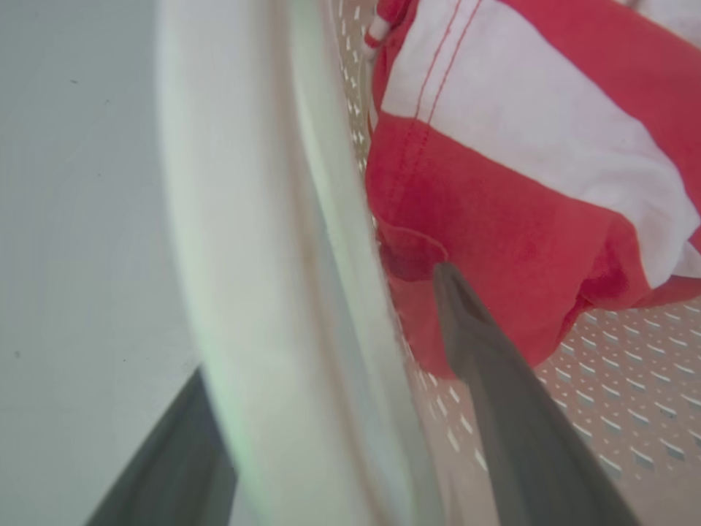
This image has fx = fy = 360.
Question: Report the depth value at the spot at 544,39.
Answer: 11.1 cm

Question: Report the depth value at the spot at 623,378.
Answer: 16.3 cm

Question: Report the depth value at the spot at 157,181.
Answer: 20.8 cm

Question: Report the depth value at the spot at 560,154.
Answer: 12.3 cm

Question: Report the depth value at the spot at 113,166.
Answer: 20.9 cm

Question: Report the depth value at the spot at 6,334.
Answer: 23.0 cm

